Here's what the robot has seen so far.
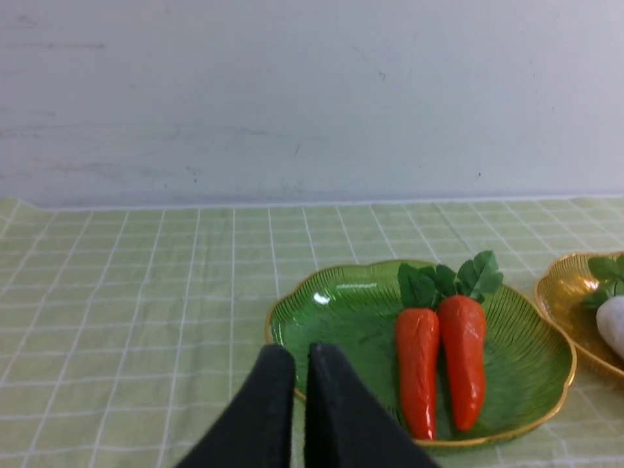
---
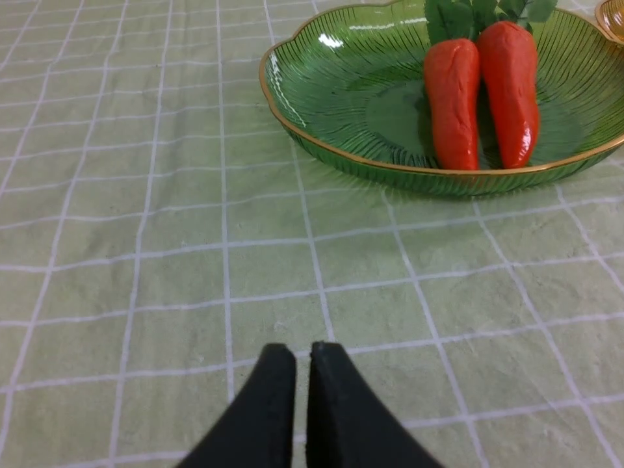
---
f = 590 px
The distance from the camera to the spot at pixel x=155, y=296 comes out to 295 mm.
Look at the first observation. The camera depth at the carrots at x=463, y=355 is 471 mm.
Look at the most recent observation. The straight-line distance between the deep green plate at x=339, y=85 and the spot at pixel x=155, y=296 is 228 mm.
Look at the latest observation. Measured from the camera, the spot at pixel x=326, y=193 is 353 mm away.
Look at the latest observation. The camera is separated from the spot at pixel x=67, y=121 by 432 mm.
